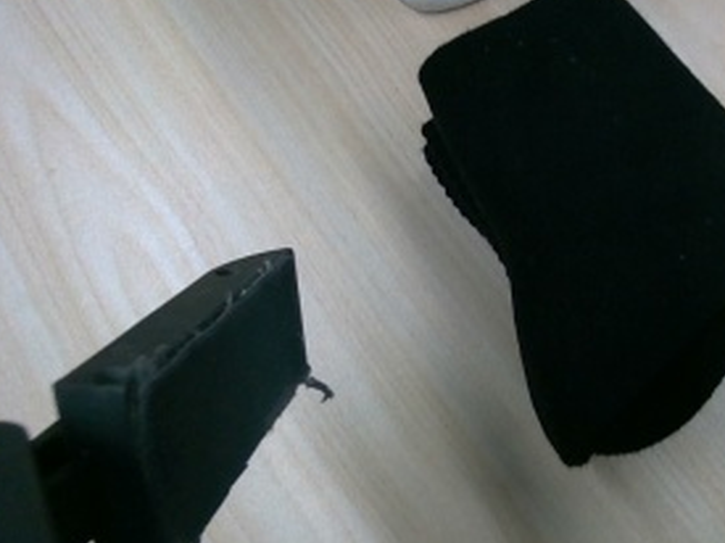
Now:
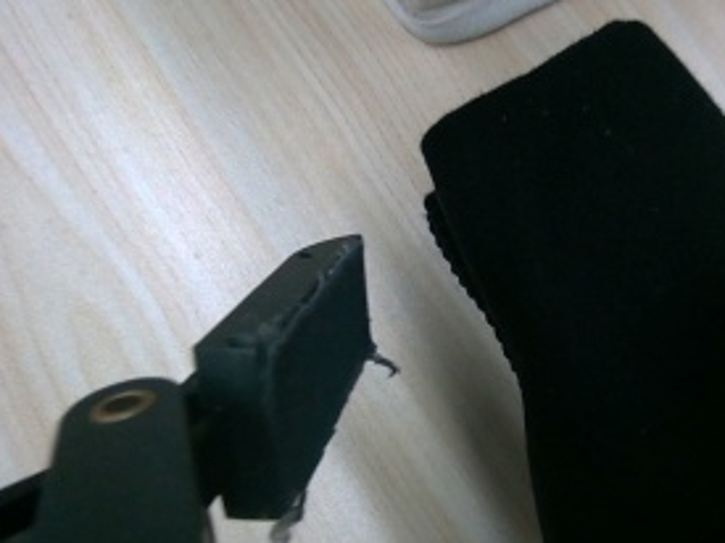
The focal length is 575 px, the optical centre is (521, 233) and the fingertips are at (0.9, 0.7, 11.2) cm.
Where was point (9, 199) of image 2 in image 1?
[55, 147]
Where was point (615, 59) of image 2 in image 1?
[579, 4]
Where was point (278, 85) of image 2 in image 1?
[289, 49]
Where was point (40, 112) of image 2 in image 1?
[81, 74]
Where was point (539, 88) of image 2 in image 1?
[515, 25]
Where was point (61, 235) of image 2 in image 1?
[103, 178]
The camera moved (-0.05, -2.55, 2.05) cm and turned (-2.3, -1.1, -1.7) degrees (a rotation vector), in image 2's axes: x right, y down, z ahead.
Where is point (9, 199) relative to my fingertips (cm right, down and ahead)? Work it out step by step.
In image 1: (55, 147)
Lens distortion: small
Corrected for the turn = (55, 147) rotated by (2.3, 1.1, 1.7) degrees = (73, 111)
Parallax in y = 111 - 199 = -88 px
Pixels from centre = 111 - 233 = -122 px
Depth = (focal length * move down - pixels from centre * move ahead) / parallax = (575 * (-2.55) - (-122) * 2.05) / (-88) = (-1466.25 - (-250.1)) / (-88) = -1216.15 / (-88) = 13.8 cm
Right of the camera = (x - centre x) * depth / focal length = (9 - 521) * 13.8 / 575 = -12.3 cm
Down from the camera = (y - centre y) * depth / focal length = (199 - 233) * 13.8 / 575 = -0.8 cm
From the fingertips = (right, down, depth) - fingertips = (-12.3, -0.8, 13.8) - (0.9, 0.7, 11.2) = (-13.2, -1.5, 2.6) cm
Between the fingers? no
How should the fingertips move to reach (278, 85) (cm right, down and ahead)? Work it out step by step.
In image 1: (289, 49)
Lens distortion: small
Corrected for the turn = (289, 49) rotated by (2.3, 1.1, 1.7) degrees = (305, 18)
Parallax in y = 18 - 85 = -67 px
Pixels from centre = 18 - 233 = -215 px
Depth = (focal length * move down - pixels from centre * move ahead) / parallax = (575 * (-2.55) - (-215) * 2.05) / (-67) = (-1466.25 - (-440.75)) / (-67) = -1025.5 / (-67) = 15.3 cm
Right of the camera = (x - centre x) * depth / focal length = (278 - 521) * 15.3 / 575 = -6.5 cm
Down from the camera = (y - centre y) * depth / focal length = (85 - 233) * 15.3 / 575 = -3.9 cm
From the fingertips = (right, down, depth) - fingertips = (-6.5, -3.9, 15.3) - (0.9, 0.7, 11.2) = (-7.4, -4.6, 4.1) cm
Between the fingers? no
